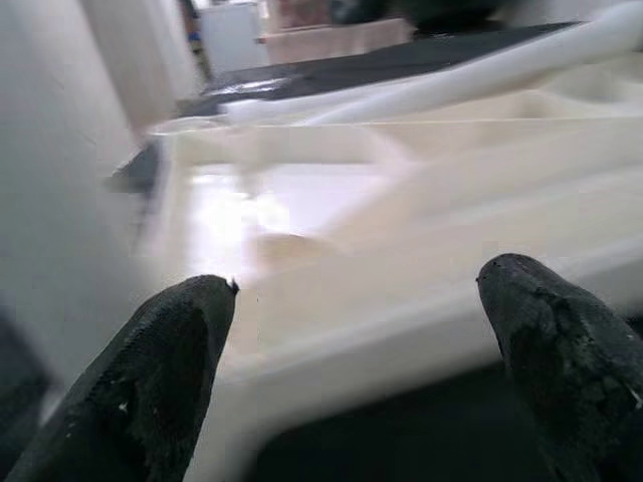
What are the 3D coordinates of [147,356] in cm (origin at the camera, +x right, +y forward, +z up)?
(-2.9, 6.6, -1.9)

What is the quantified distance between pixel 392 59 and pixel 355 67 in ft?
0.277

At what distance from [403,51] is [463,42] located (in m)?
0.125

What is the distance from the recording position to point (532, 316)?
0.077 meters

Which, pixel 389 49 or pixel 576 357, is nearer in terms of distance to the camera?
pixel 576 357

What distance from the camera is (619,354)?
61mm

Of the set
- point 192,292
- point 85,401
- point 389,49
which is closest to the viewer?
point 85,401

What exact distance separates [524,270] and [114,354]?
0.260 feet

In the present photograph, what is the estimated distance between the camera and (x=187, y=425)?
0.243 ft

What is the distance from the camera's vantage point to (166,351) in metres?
0.070

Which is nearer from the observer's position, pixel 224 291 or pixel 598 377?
pixel 598 377

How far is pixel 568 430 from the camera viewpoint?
6.7 centimetres

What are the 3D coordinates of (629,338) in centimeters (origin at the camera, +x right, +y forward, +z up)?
(4.7, 6.4, -1.6)

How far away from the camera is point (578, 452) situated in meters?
0.066

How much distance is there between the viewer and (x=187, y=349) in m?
0.075

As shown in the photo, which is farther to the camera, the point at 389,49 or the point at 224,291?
the point at 389,49

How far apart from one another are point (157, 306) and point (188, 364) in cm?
1.2

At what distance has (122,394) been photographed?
6.1cm

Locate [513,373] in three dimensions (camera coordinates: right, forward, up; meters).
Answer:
(0.038, 0.083, -0.027)

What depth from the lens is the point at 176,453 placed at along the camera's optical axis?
0.231 feet

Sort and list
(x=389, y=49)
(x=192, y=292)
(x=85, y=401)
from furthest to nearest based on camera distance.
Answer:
1. (x=389, y=49)
2. (x=192, y=292)
3. (x=85, y=401)
